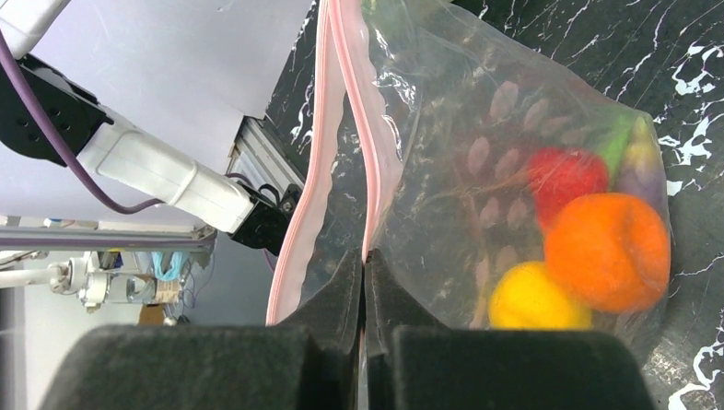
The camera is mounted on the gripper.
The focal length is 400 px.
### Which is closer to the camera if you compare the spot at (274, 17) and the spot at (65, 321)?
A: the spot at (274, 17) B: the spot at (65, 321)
A

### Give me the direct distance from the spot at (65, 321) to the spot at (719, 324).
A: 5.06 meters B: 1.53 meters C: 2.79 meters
C

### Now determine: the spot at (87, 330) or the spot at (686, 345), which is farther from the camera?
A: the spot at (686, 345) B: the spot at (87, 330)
B

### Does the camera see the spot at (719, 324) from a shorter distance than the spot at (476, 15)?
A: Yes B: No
A

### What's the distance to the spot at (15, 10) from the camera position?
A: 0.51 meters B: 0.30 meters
B

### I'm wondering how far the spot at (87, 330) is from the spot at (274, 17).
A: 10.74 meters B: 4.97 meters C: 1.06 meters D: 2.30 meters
D

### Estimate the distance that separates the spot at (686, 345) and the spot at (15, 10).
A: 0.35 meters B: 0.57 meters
B

